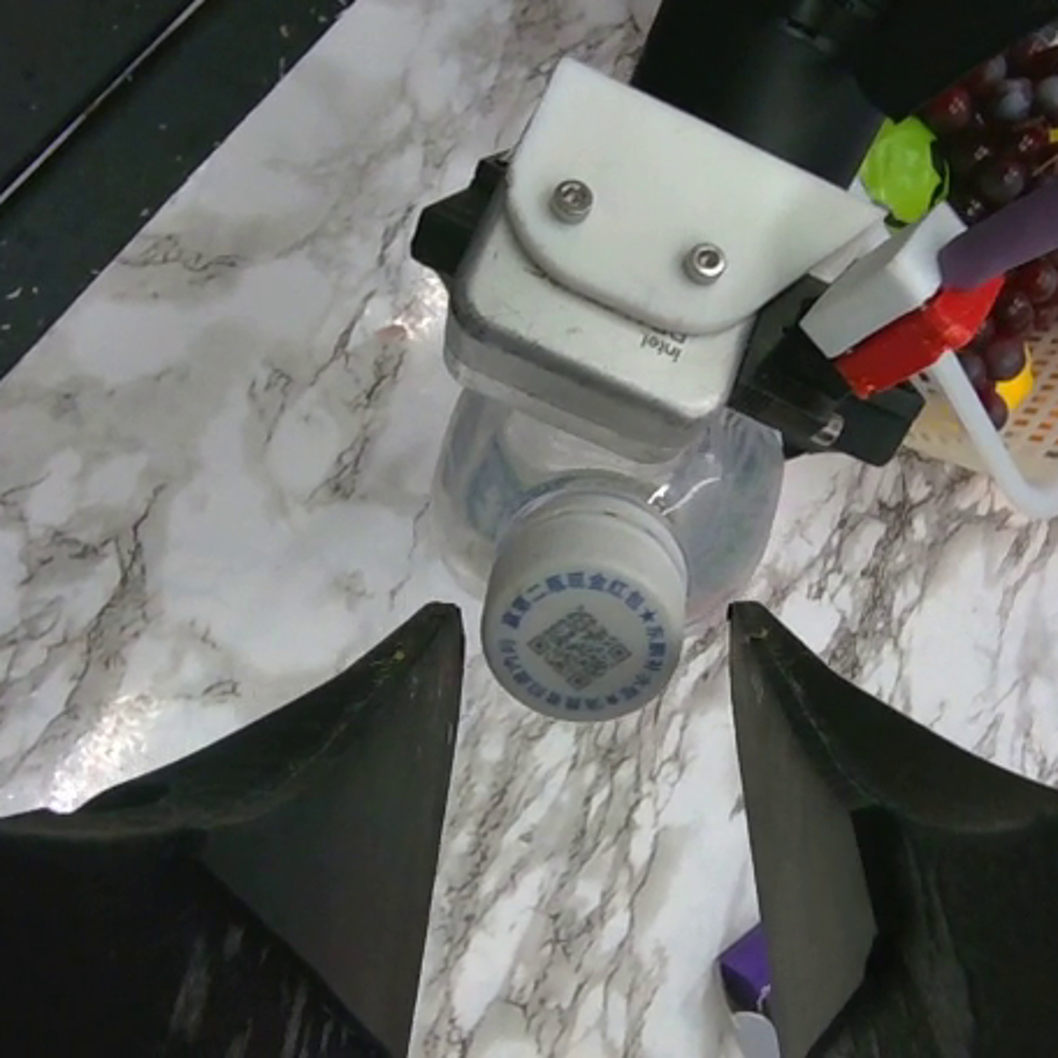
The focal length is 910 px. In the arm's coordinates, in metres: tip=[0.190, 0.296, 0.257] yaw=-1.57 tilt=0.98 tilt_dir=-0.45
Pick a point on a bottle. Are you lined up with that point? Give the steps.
Bottle: at (602, 553)
Where the gripper would land if lowered straight down: (593, 626)
Offset right in the image ≈ -0.009 m
Offset up in the image ≈ 0.014 m
Image right, in the arm's axes = (cos(yaw), sin(yaw)) = (cos(-1.57), sin(-1.57)) = (0.001, -1.000)
Image up, in the arm's axes = (-sin(yaw), cos(yaw)) = (1.000, 0.001)
Move = offset right · image right + offset up · image up = -0.009 · (0.001, -1.000) + 0.014 · (1.000, 0.001) = (0.014, 0.009) m
New position = tip + move = (0.190, 0.296) + (0.014, 0.009) = (0.204, 0.305) m
Length of the move = √(0.014² + 0.009²) = 0.017 m
Lined up (within 0.02 m)? 0.017 < 0.02, so yes
